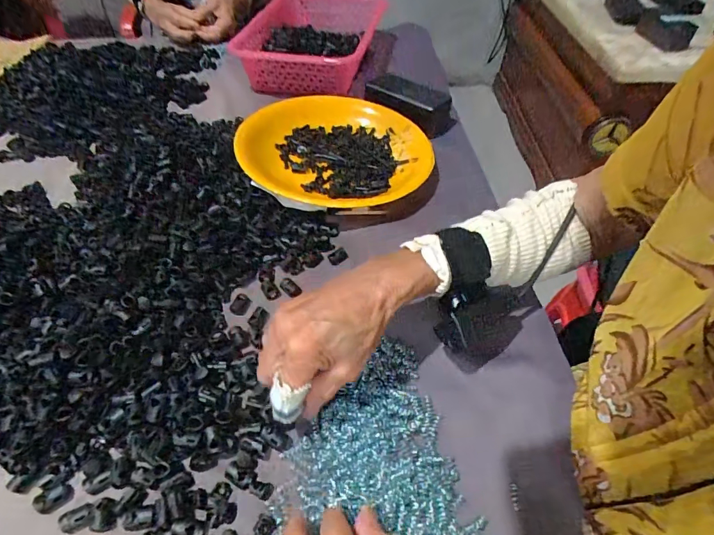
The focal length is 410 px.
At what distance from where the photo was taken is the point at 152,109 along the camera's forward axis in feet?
2.08

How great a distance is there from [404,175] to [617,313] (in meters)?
0.31

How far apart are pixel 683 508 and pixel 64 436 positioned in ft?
1.31

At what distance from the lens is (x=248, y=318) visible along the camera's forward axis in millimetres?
400

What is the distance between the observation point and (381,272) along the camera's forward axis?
1.003ft

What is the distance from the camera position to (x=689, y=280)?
0.23 meters

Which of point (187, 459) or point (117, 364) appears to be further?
point (117, 364)

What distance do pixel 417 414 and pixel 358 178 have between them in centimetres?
30.4

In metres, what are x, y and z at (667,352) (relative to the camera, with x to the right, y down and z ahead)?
(0.168, 0.046, 0.224)

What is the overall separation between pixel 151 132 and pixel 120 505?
0.45m

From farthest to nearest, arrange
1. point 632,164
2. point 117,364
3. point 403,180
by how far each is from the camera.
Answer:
point 403,180, point 117,364, point 632,164

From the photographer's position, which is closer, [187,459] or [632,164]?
[632,164]

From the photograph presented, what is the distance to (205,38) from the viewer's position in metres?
0.82

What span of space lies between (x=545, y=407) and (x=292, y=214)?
321 millimetres

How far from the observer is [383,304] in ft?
0.96

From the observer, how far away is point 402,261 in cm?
31.5

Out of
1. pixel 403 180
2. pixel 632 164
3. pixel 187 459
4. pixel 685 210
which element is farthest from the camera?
pixel 403 180

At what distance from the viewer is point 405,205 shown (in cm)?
49.8

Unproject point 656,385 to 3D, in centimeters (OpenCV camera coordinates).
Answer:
(16.6, 6.5, 22.9)

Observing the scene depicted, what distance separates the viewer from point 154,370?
0.35 m

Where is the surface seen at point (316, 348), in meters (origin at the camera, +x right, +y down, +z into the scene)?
(-0.027, 0.053, 0.269)

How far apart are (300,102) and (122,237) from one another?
0.30m

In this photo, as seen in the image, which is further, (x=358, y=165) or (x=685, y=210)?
(x=358, y=165)
